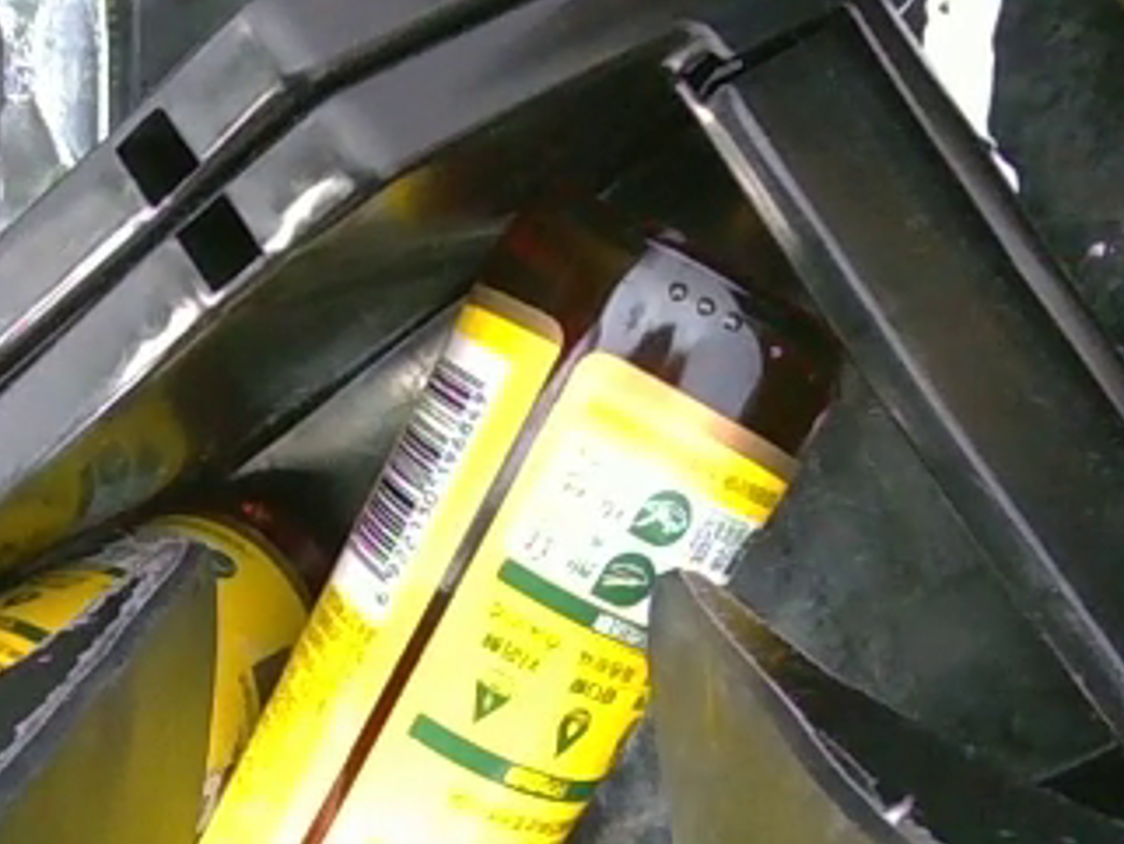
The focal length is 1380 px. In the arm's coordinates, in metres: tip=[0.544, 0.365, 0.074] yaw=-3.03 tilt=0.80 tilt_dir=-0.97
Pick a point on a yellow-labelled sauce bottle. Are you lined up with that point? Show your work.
Yellow-labelled sauce bottle: pixel (611, 422)
Going straight down, the gripper lands at: (424, 592)
Gap right in the image: about 0.018 m
Gap up in the image: about 0.019 m
Image right, in the arm's axes = (cos(yaw), sin(yaw)) = (cos(-3.03), sin(-3.03)) = (-0.994, -0.111)
Image up, in the arm's axes = (-sin(yaw), cos(yaw)) = (0.111, -0.994)
Move = gap right * image right + gap up * image up = 0.018 * (-0.994, -0.111) + 0.019 * (0.111, -0.994) = (-0.016, -0.021) m
Goal = tip + move = (0.544, 0.365) + (-0.016, -0.021) = (0.528, 0.344) m
Length of the move = sqrt((-0.016)^2 + (-0.021)^2) = 0.026 m
Lined up (within 0.02 m)? 0.026 >= 0.02, so no
